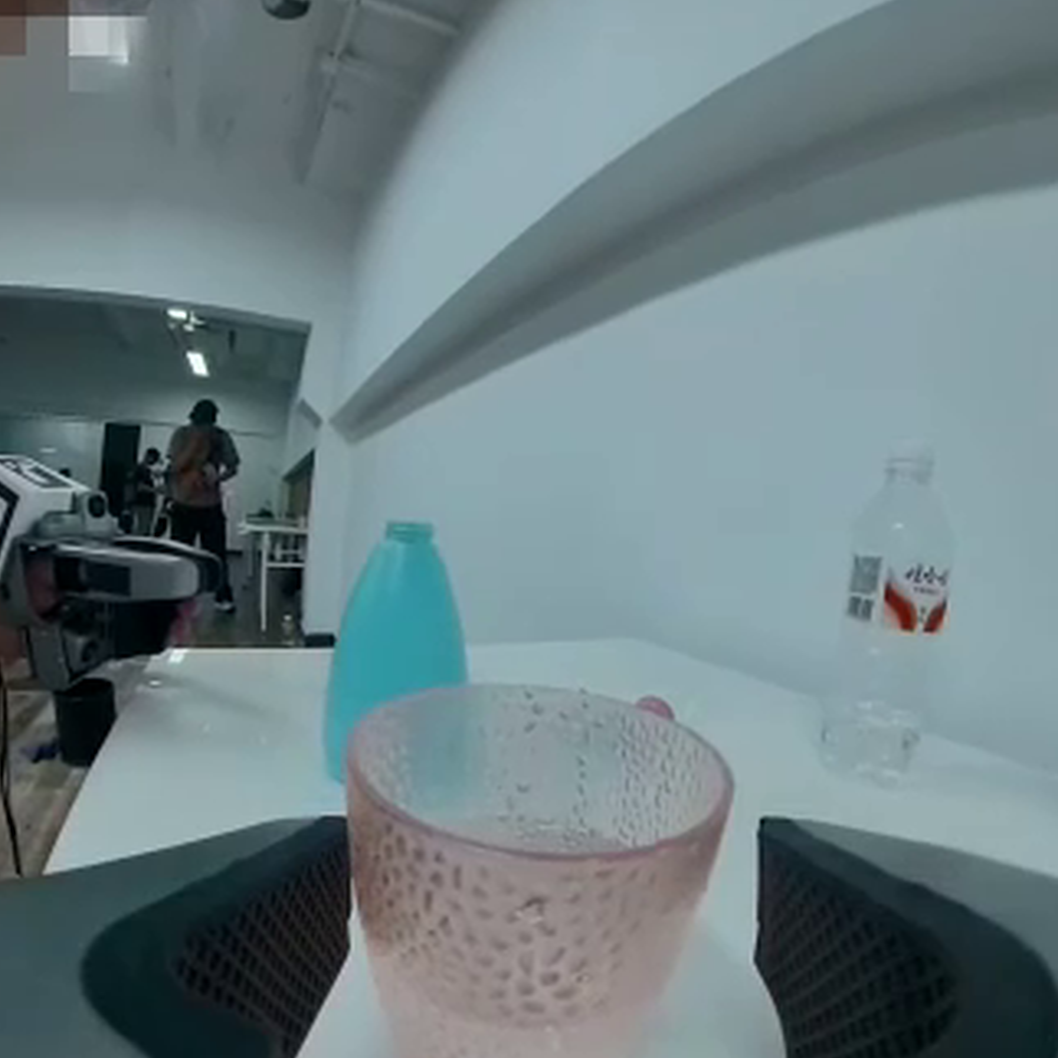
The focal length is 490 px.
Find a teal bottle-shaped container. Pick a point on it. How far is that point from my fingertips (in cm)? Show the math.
Where the fingertips would meet: at (507, 815), depth: about 10.7 cm
Teal bottle-shaped container: at (401, 633), depth: about 24.3 cm
Forward = object depth - fingertip depth = 24.3 - 10.7 = 13.6 cm
Right of the fingertips: about -6.2 cm
Down from the fingertips: about -2.7 cm
Distance = sqrt(forward^2 + right^2 + down^2) = sqrt(13.6^2 + (-6.2)^2 + (-2.7)^2) = 15.2 cm
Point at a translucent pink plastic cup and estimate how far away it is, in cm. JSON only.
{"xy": [509, 1007], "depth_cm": 7.1}
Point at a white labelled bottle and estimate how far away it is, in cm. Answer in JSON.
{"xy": [872, 709], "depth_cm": 28.8}
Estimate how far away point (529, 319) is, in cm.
117.5
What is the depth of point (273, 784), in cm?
23.9
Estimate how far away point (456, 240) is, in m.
1.193
